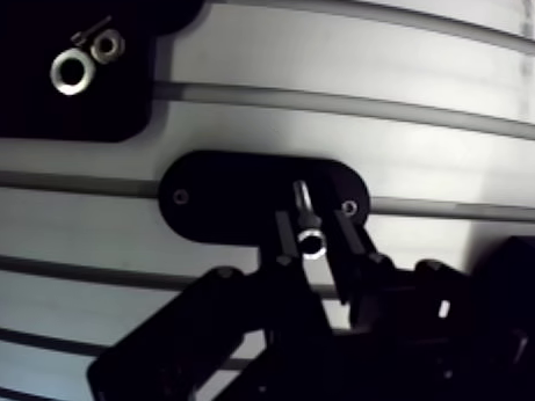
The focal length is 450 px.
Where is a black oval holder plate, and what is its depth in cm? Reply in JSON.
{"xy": [225, 189], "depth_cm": 21.0}
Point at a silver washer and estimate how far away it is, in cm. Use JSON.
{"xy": [71, 55], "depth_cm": 20.1}
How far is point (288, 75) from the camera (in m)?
0.21
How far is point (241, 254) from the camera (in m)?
0.23
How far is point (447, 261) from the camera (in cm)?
23.2
